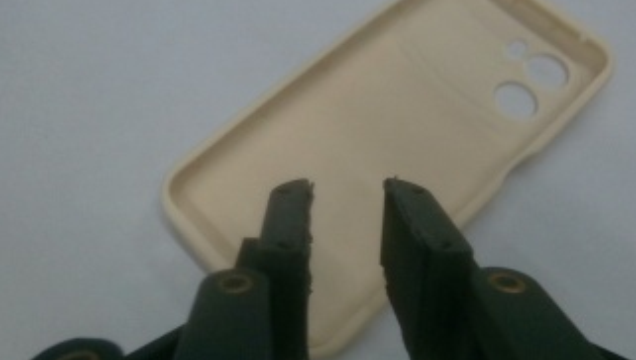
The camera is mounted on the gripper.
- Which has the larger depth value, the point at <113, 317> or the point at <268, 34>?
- That would be the point at <268, 34>.
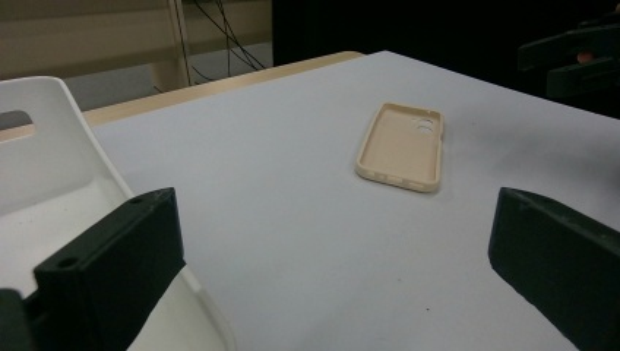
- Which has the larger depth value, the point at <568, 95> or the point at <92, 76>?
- That would be the point at <92, 76>.
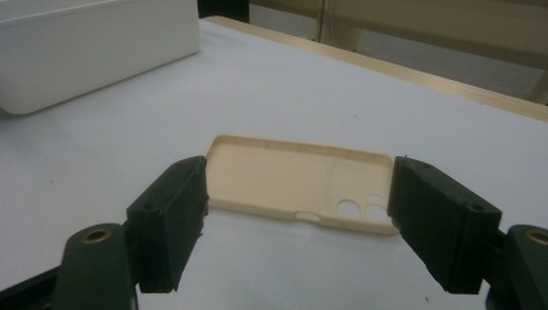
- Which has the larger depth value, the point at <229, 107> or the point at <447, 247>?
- That would be the point at <229, 107>.
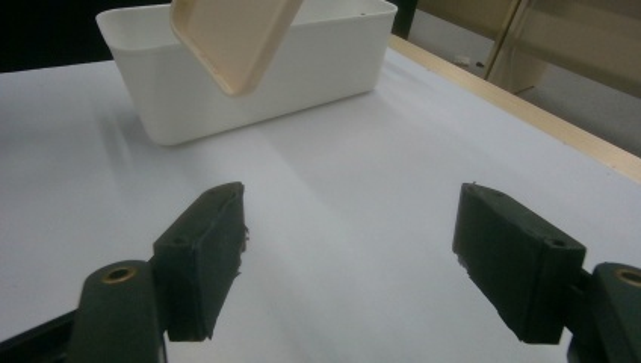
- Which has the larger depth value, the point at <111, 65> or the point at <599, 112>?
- That would be the point at <599, 112>.
